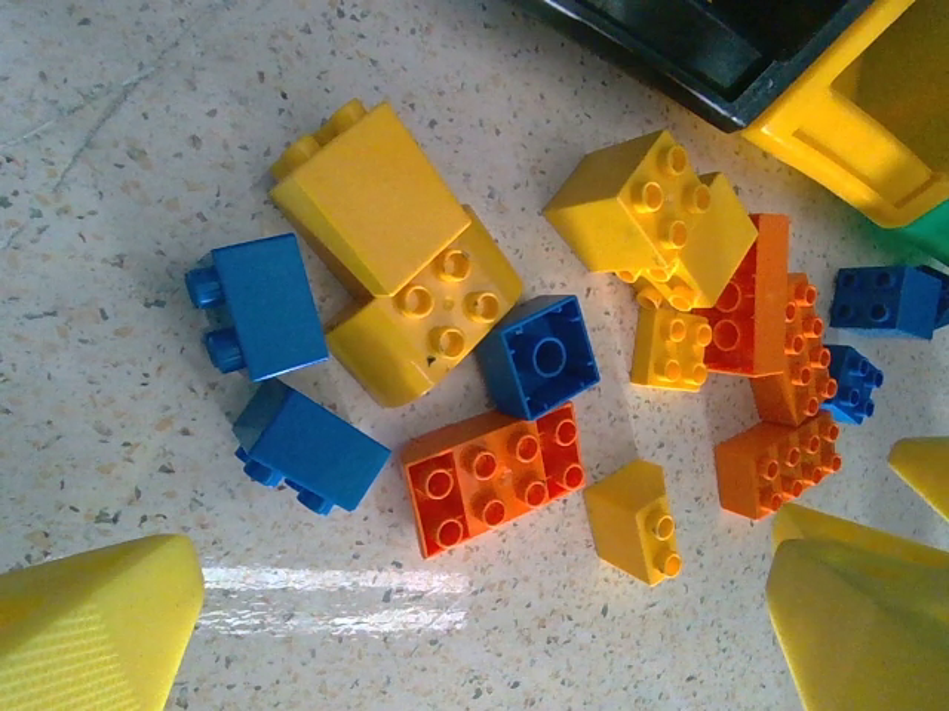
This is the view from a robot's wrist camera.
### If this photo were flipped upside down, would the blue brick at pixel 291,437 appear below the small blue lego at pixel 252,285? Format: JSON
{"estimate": "no"}

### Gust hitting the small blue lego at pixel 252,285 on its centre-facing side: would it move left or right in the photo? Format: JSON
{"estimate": "left"}

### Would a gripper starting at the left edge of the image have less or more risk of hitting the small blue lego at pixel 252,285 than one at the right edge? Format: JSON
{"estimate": "more"}

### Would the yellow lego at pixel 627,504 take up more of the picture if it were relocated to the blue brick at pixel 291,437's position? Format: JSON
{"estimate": "yes"}

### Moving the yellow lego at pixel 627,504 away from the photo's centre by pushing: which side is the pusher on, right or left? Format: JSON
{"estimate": "left"}

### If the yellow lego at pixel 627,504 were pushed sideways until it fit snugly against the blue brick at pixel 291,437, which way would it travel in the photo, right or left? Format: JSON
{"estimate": "left"}

